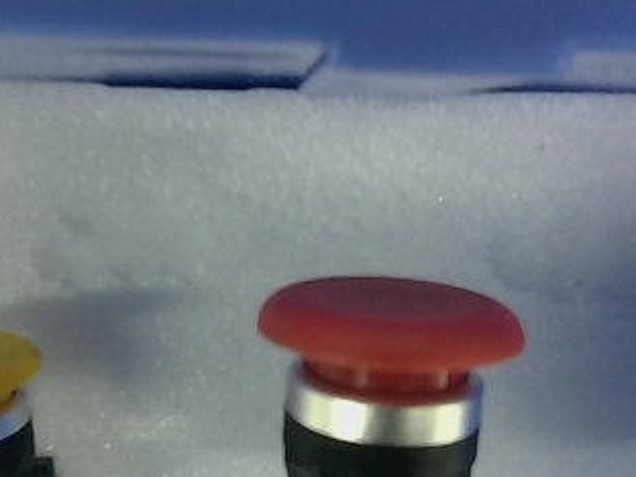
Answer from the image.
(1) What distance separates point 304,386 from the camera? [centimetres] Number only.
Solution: 14.3
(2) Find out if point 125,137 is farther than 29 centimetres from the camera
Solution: No
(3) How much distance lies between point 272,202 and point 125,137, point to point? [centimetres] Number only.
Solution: 3.8
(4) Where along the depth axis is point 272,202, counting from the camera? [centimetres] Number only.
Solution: 22.6
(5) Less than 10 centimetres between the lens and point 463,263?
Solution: No
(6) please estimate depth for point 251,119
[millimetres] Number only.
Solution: 223
